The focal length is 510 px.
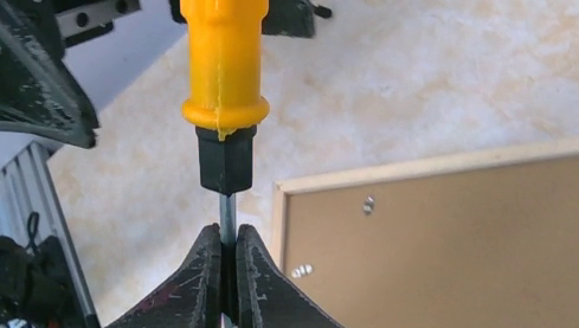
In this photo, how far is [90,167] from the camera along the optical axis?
2.468ft

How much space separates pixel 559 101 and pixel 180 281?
1.643ft

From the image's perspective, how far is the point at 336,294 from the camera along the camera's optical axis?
0.504 metres

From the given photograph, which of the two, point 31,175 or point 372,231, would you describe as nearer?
point 372,231

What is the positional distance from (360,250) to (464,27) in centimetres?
27.7

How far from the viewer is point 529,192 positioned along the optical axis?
0.475m

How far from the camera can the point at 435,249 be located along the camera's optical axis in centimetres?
48.5

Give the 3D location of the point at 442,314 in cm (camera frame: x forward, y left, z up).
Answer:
(45.9, -13.2, -13.2)

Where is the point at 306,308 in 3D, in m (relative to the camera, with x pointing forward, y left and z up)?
(0.088, -0.003, -0.025)

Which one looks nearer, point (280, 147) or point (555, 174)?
point (555, 174)

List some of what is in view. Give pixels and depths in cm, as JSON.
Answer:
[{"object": "orange-handled screwdriver", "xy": [223, 7], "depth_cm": 9.5}]

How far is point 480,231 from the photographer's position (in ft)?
1.563

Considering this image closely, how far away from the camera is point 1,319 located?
0.562m

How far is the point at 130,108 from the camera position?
0.770 meters

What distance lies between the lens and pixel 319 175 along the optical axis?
564mm

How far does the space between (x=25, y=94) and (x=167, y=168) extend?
562 mm

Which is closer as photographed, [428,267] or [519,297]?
[519,297]

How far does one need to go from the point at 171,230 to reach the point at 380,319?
0.286 m
